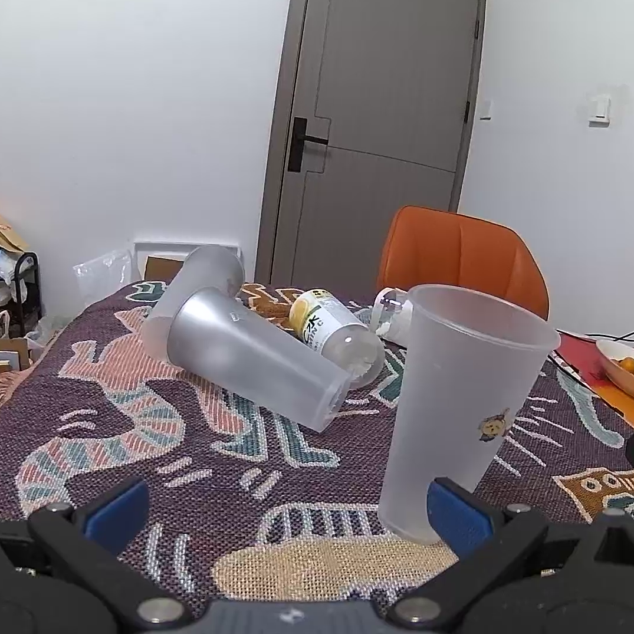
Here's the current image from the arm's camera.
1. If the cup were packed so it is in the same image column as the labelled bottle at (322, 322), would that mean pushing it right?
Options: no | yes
yes
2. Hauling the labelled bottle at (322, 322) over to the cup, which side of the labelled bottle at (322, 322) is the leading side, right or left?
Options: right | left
left
